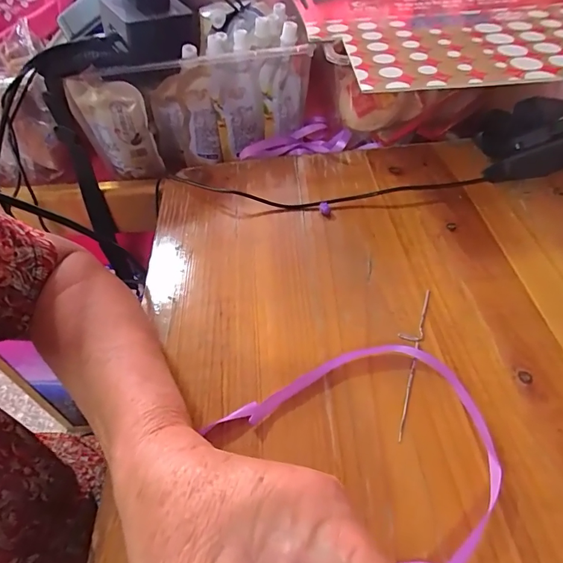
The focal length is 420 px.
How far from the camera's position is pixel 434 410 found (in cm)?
26.1

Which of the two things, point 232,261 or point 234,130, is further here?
point 234,130

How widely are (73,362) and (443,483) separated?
0.721ft

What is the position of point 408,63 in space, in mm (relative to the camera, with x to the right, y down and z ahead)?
(117, -201, 386)

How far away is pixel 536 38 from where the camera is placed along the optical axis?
1.328 feet

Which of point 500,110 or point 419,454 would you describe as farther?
point 500,110

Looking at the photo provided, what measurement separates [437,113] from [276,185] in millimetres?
201

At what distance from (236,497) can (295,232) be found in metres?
0.281

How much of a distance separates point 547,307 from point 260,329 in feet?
0.699

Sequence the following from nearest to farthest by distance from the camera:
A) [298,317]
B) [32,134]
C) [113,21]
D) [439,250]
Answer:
1. [298,317]
2. [439,250]
3. [113,21]
4. [32,134]

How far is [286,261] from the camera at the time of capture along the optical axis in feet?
1.188

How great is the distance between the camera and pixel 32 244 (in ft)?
0.887

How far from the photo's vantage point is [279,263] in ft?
1.186

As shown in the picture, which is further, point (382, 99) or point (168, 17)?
point (382, 99)

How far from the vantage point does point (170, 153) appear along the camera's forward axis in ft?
1.756

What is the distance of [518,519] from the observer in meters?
0.222

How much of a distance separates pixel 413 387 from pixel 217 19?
0.501 metres

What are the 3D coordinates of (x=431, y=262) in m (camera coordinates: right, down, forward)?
(0.124, -0.016, 0.347)

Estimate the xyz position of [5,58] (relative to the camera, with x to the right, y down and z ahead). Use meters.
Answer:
(-0.318, -0.257, 0.483)

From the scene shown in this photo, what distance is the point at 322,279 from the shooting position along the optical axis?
0.348m

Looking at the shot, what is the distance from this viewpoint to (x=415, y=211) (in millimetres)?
391

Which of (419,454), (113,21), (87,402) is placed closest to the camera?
(87,402)

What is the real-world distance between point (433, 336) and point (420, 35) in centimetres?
31.9
